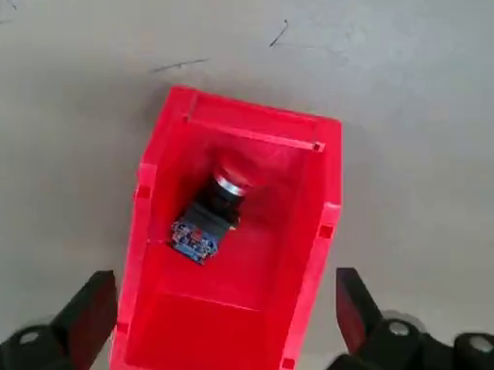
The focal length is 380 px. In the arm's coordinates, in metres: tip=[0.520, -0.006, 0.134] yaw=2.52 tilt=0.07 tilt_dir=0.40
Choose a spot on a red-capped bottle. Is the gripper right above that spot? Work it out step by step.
Red-capped bottle: at (208, 210)
Where the gripper would land: (243, 191)
Gap right in the picture ≈ -0.023 m
Gap up in the picture ≈ -0.012 m
Picture right, in the arm's axes = (cos(yaw), sin(yaw)) = (cos(2.52), sin(2.52)) = (-0.813, 0.582)
Picture up, in the arm's axes = (-sin(yaw), cos(yaw)) = (-0.582, -0.813)
Move = gap right × picture right + gap up × picture up = -0.023 × (-0.813, 0.582) + (-0.012) × (-0.582, -0.813) = (0.026, -0.004) m
New position = tip + move = (0.520, -0.006) + (0.026, -0.004) = (0.546, -0.010) m
Length of the move = √(0.026² + (-0.004)²) = 0.026 m
Lined up (within 0.02 m)? 0.026 ≥ 0.02, so no
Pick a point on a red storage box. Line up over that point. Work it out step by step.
Red storage box: at (230, 237)
Where the gripper would land: (243, 191)
Gap right in the picture ≈ -0.011 m
Gap up in the picture ≈ -0.041 m
Picture right, in the arm's axes = (cos(yaw), sin(yaw)) = (cos(2.52), sin(2.52)) = (-0.813, 0.582)
Picture up, in the arm's axes = (-sin(yaw), cos(yaw)) = (-0.582, -0.813)
Move = gap right × picture right + gap up × picture up = -0.011 × (-0.813, 0.582) + (-0.041) × (-0.582, -0.813) = (0.033, 0.027) m
New position = tip + move = (0.520, -0.006) + (0.033, 0.027) = (0.553, 0.021) m
Length of the move = √(0.033² + 0.027²) = 0.043 m
Lined up to begin with (within 0.02 m)? 0.043 ≥ 0.02, so no
